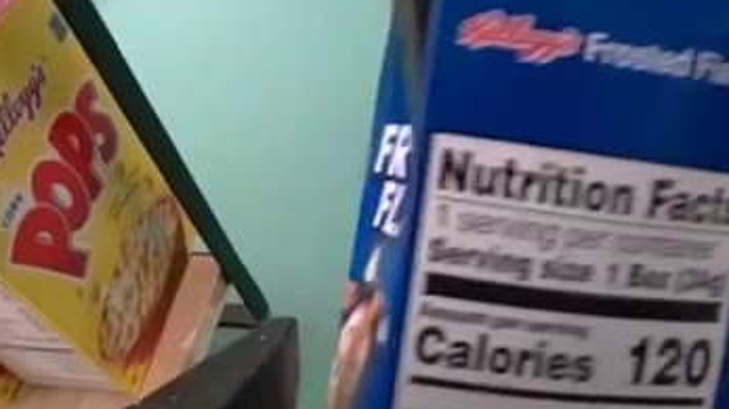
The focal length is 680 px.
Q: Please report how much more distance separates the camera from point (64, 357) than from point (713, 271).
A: 149 millimetres
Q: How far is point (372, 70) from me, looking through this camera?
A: 389 millimetres
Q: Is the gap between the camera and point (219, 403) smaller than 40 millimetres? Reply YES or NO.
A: NO
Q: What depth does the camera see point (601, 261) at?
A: 65 millimetres
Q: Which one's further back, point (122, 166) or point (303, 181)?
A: point (303, 181)
